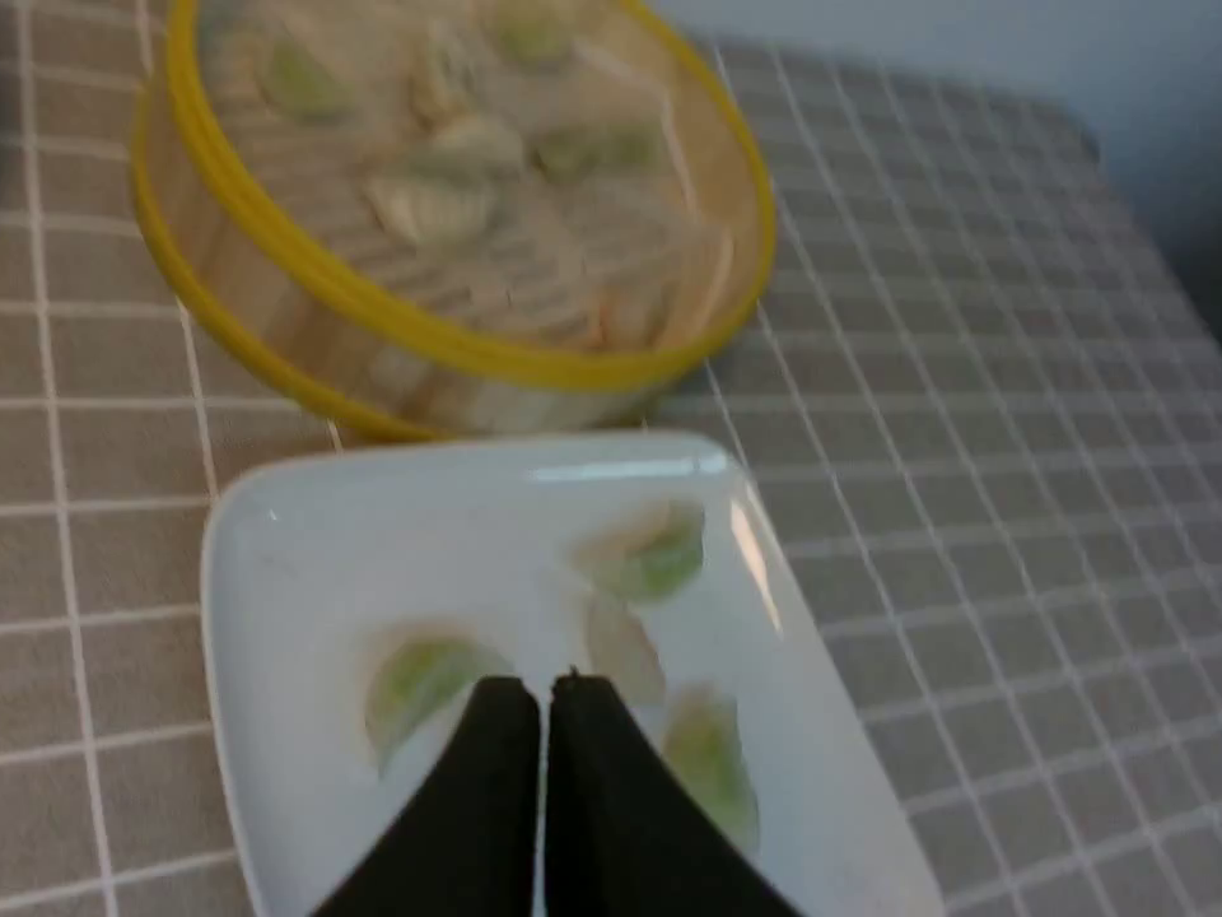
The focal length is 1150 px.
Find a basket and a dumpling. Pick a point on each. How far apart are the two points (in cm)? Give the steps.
Basket: at (329, 326), depth ~ 38.5 cm
Dumpling: at (435, 664), depth ~ 38.1 cm
Gap in the image plane ~ 11.8 cm
Depth gap = 38.5 - 38.1 = 0.4 cm
Distance = sqrt(gap in the image plane**2 + depth gap**2) = sqrt(11.8**2 + 0.4**2) = 11.8 cm
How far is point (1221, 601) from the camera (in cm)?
63.8
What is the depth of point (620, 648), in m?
0.415
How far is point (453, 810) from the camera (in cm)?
8.7
